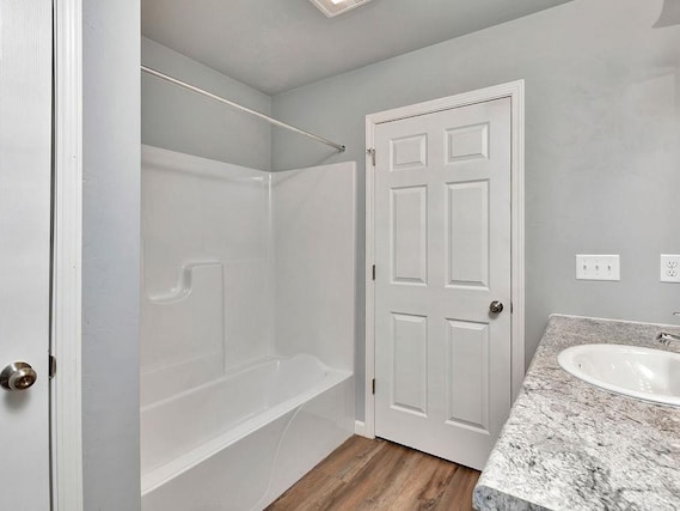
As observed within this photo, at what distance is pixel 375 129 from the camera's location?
92.2 inches

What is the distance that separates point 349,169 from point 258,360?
1.58 m

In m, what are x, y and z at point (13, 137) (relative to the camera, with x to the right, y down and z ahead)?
(-0.82, -0.30, 0.88)

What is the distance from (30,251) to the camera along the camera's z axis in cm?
91

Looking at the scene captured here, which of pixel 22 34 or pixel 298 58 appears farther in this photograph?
pixel 298 58

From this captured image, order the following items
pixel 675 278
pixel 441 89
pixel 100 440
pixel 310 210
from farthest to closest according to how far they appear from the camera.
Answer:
pixel 310 210, pixel 441 89, pixel 675 278, pixel 100 440

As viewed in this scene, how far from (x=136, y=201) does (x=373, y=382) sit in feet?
5.96

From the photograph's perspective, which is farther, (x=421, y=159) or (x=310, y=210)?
(x=310, y=210)

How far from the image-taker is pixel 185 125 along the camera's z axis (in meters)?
2.29

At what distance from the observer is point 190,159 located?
2268 millimetres

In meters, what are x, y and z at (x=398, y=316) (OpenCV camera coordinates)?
(0.38, 0.39, 2.27)

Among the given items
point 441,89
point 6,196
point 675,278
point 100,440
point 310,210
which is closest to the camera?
point 6,196

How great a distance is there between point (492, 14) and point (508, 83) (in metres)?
0.36

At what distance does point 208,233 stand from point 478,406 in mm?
1990

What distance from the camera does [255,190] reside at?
2.72 meters

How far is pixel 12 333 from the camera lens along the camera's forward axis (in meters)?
0.88

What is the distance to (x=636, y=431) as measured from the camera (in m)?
0.70

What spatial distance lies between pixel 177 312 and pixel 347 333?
3.61ft

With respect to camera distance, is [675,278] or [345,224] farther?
[345,224]

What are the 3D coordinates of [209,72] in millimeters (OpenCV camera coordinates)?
(-894, -1256, 2419)

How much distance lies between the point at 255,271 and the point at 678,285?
2429 millimetres

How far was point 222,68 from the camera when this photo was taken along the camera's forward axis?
243 cm

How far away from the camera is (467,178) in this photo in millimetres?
2030
